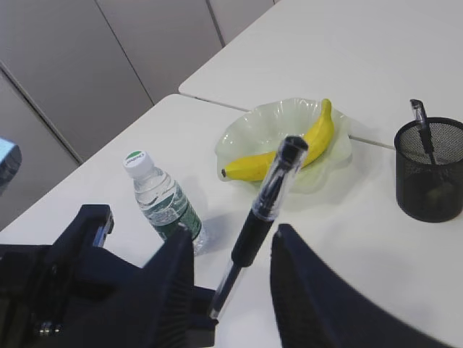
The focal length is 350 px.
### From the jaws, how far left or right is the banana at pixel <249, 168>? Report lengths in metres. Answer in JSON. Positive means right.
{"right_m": 0.038}

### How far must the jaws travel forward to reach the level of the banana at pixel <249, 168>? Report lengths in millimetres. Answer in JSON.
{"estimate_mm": 394}

